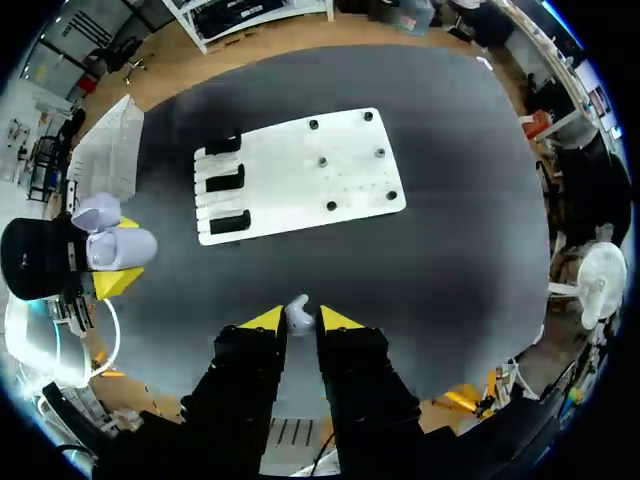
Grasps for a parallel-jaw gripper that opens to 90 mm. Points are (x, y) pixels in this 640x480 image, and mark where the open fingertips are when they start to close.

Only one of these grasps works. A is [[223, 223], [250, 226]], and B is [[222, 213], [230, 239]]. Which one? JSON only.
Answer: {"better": "B", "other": "too_narrow"}

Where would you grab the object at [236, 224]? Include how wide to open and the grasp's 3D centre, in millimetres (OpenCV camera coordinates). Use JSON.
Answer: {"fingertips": [[234, 210], [238, 240]], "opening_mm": 42, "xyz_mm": [-98, -11, 276]}

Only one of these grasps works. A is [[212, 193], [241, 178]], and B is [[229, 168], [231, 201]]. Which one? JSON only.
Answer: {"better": "B", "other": "finger_hits_object"}

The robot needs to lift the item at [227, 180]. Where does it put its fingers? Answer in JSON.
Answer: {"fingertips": [[229, 171], [232, 198]]}

